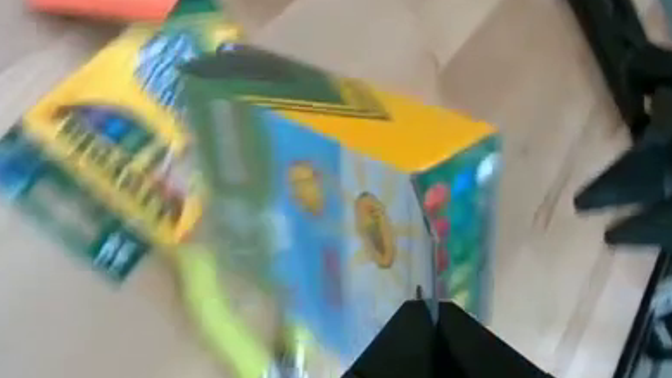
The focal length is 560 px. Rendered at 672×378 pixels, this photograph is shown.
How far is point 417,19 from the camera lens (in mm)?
384

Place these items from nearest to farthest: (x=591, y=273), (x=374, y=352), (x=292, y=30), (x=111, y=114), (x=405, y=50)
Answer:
1. (x=374, y=352)
2. (x=111, y=114)
3. (x=292, y=30)
4. (x=405, y=50)
5. (x=591, y=273)

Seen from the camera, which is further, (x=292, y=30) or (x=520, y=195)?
(x=520, y=195)

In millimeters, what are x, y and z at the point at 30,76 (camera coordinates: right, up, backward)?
(-124, 45, -238)

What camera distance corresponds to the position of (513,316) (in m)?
0.41

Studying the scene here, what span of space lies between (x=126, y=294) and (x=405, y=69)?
0.22 meters

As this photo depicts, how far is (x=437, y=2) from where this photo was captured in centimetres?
39.8

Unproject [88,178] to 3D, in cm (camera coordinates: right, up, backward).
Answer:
(-9.5, 0.4, -22.2)

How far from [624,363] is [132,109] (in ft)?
1.62

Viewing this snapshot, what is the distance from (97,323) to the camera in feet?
0.79

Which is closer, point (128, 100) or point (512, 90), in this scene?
point (128, 100)

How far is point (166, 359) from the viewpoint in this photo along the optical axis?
0.837 ft

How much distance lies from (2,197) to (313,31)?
18.2 cm

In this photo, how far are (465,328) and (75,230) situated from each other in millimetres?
200

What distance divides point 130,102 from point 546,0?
1.284 feet

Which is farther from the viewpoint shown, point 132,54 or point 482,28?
point 482,28

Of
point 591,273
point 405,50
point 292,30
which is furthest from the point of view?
point 591,273

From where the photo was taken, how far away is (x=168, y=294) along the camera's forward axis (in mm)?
260

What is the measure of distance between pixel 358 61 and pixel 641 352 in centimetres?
42.0

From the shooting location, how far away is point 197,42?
0.815ft

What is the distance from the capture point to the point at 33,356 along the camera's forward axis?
0.737 ft

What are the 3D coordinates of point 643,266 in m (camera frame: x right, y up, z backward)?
(0.317, -0.080, -0.550)

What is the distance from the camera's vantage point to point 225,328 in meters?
0.27
